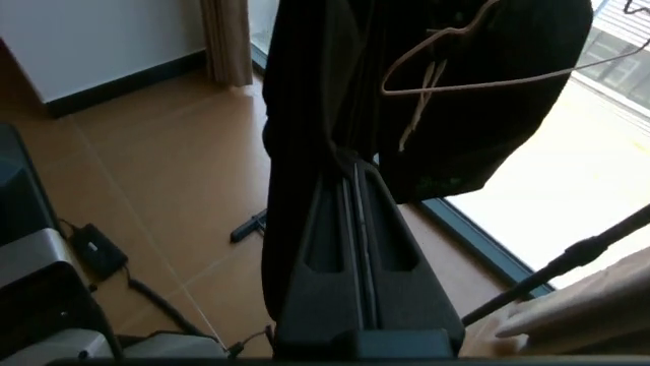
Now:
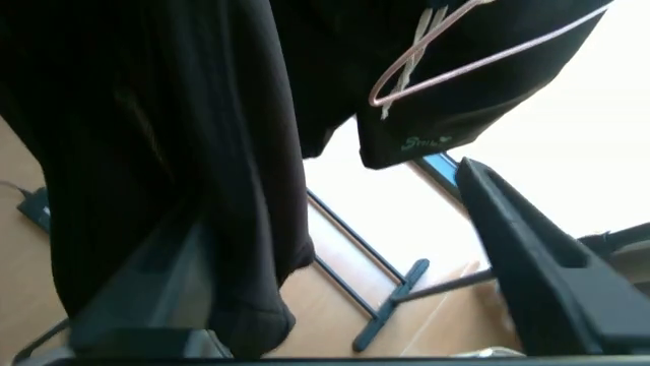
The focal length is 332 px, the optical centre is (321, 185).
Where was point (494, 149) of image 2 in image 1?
[502, 208]
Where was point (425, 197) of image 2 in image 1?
[438, 253]
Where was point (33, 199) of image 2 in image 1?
[80, 235]
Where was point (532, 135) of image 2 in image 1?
[537, 193]
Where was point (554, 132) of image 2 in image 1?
[556, 190]
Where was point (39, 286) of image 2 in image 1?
hidden
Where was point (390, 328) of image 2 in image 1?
out of view
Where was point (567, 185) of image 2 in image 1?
[575, 241]
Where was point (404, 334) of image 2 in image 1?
out of view
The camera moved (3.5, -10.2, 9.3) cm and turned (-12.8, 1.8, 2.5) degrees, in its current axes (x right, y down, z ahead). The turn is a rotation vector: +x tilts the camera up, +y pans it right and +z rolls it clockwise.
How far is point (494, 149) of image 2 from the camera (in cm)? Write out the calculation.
Match in image 1: (502, 208)
Lens distortion: small
Corrected for the turn = (502, 208) rotated by (12.8, -1.8, -2.5) degrees = (490, 126)
Parallax in y = 126 − 149 = -23 px
Pixels from centre = 126 − 185 = -59 px
Depth = (focal length × move down − pixels from centre × move ahead) / parallax = (332 × (-10.2) − (-59) × 9.3) / (-23) = (-3386.4 − (-548.7)) / (-23) = -2837.7 / (-23) = 123.4 cm
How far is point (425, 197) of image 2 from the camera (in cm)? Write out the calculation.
Match in image 1: (438, 253)
Lens distortion: small
Corrected for the turn = (438, 253) rotated by (12.8, -1.8, -2.5) degrees = (426, 173)
Parallax in y = 173 − 197 = -24 px
Pixels from centre = 173 − 185 = -12 px
Depth = (focal length × move down − pixels from centre × move ahead) / parallax = (332 × (-10.2) − (-12) × 9.3) / (-24) = (-3386.4 − (-111.6)) / (-24) = -3274.8 / (-24) = 136.5 cm
